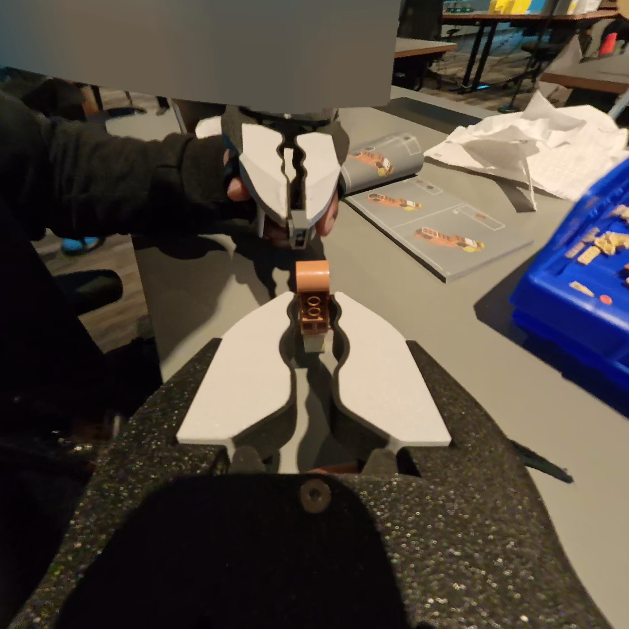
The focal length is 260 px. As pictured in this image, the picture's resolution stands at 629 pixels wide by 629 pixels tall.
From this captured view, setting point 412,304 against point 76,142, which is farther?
point 76,142

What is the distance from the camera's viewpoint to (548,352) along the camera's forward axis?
0.197 metres

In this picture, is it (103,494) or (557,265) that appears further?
(557,265)

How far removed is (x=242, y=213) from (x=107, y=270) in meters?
0.243

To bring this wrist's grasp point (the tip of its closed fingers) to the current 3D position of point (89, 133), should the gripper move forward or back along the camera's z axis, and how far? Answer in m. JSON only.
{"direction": "forward", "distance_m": 0.128}

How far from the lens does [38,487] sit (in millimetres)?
153

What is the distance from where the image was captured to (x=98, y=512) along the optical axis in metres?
0.050

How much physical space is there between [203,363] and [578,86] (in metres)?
1.916

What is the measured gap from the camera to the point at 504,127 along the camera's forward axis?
1.224ft

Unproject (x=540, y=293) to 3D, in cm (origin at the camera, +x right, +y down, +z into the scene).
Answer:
(14.9, -1.4, 17.4)

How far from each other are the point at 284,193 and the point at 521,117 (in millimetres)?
452

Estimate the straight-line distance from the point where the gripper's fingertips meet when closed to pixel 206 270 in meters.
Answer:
0.171

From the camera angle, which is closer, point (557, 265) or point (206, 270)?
point (557, 265)

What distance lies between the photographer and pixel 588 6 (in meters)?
2.636

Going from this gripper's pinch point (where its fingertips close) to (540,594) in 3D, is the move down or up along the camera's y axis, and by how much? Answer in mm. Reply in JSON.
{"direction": "down", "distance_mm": 51}

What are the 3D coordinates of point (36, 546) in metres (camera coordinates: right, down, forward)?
(-0.149, 0.125, 0.142)

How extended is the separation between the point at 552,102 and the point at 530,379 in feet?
16.559

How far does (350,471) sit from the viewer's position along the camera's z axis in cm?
15.2

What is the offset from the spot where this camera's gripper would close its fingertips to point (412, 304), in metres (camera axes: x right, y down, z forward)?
(0.087, 0.001, 0.088)

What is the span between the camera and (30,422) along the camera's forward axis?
0.529ft

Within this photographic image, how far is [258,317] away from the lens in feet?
0.345

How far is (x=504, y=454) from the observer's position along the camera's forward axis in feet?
0.200

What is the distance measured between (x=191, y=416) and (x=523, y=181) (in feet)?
1.616

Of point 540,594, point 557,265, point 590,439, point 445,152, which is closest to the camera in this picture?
point 540,594

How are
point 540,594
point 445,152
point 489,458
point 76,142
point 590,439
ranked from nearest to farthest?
point 540,594, point 489,458, point 590,439, point 76,142, point 445,152

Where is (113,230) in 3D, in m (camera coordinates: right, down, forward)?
(-0.233, -0.097, 0.305)
